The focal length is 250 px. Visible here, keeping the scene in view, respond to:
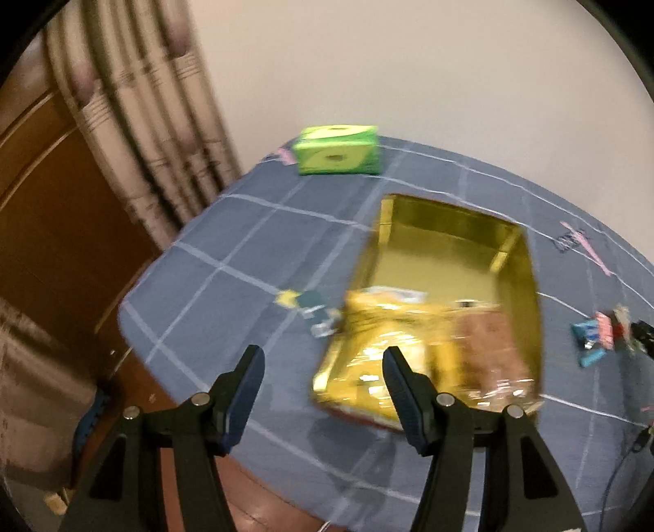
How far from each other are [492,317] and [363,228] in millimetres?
195

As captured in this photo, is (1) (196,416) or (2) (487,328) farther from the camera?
(2) (487,328)

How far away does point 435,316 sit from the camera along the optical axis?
0.182m

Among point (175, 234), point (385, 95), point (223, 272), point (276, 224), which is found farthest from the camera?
point (175, 234)

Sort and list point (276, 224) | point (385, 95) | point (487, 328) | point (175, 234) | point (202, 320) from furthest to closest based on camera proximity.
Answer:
1. point (175, 234)
2. point (385, 95)
3. point (276, 224)
4. point (202, 320)
5. point (487, 328)

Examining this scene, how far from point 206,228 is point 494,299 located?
406 mm

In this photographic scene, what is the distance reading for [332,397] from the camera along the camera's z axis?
6.05 inches

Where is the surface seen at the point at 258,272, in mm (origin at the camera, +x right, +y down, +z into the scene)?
(-76, -11, 289)

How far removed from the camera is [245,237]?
33.0 cm

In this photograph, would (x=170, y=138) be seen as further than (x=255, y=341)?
Yes

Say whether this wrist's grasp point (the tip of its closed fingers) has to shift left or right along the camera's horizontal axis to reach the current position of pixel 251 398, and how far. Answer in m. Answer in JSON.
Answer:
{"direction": "left", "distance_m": 0.027}

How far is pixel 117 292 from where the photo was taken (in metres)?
0.726

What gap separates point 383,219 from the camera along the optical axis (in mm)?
270

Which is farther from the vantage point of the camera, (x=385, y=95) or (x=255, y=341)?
(x=385, y=95)

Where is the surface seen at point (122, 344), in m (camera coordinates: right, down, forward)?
(-0.848, 0.264, 0.784)

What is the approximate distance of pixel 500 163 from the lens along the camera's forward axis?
0.375 metres

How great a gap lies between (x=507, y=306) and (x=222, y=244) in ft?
1.205

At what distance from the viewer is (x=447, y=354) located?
0.511 ft

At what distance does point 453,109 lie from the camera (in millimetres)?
355

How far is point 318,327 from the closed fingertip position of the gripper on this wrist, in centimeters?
10.6

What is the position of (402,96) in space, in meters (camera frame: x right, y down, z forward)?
(0.162, -0.380, 0.391)

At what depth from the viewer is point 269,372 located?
0.702 ft

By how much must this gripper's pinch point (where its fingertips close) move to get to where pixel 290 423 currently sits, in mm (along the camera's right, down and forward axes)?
(-26, 83, 54)

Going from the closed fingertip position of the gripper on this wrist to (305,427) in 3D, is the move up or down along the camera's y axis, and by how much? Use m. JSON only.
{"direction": "down", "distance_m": 0.084}

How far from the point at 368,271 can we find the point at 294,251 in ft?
0.339

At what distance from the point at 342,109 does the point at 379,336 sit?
53.7cm

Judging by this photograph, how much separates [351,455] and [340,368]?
7.9 cm
